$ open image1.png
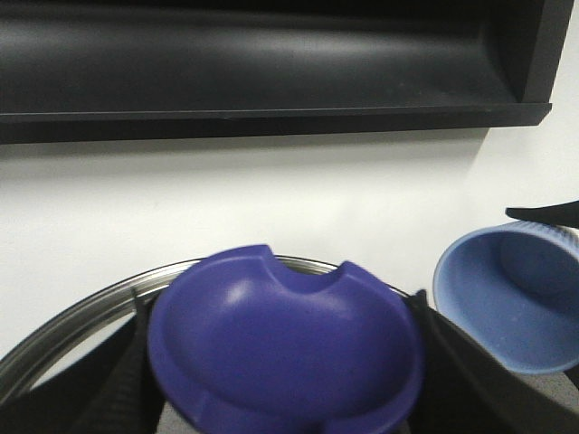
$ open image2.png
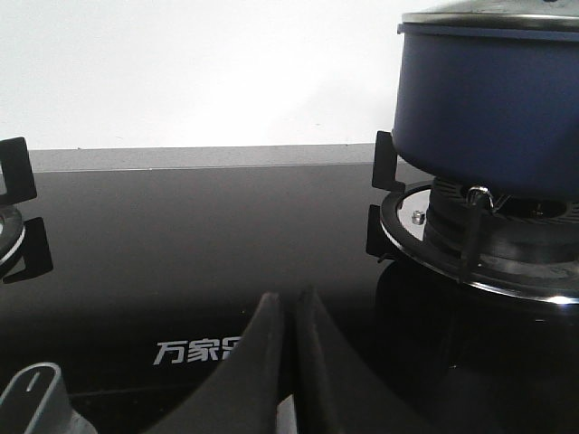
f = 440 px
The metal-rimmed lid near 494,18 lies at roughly 21.2 cm from the camera.
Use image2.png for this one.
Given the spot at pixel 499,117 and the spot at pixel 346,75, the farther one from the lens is the spot at pixel 346,75.
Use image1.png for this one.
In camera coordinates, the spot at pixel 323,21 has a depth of 40.1 cm.
